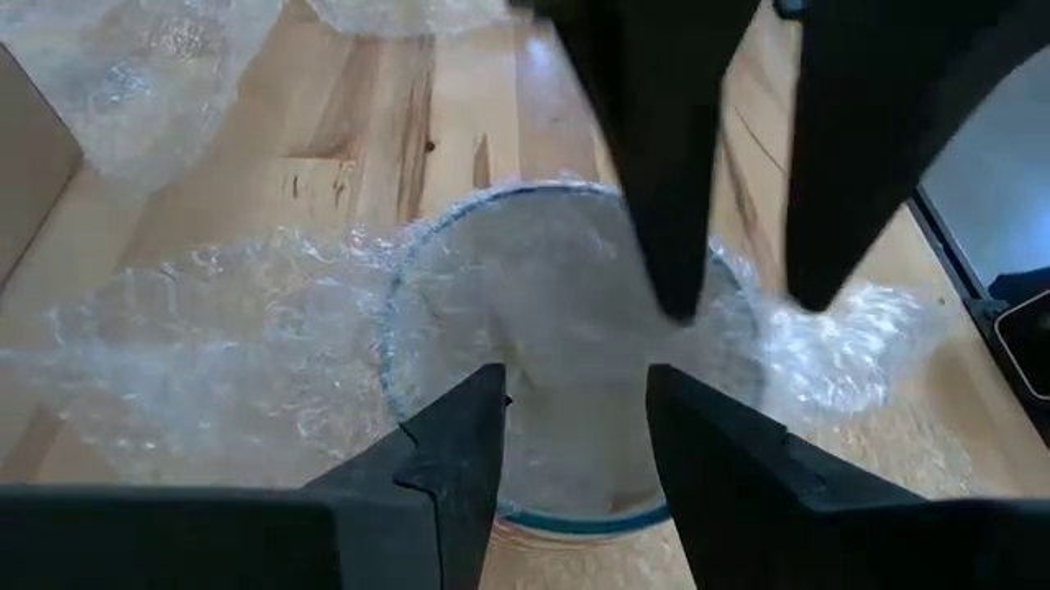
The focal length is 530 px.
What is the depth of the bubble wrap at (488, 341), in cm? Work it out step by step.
Physical span ≈ 35.1 cm
Opposite edges: (56, 309), (899, 373)
Apparent span = √((899 - 56)² + (373 - 309)²) = 845 px
Depth = focal length × physical span / apparent span = 530 × 35.1 / 845 = 22.0 cm
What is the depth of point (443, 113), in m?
0.28
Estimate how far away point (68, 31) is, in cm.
28.7
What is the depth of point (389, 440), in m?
0.07
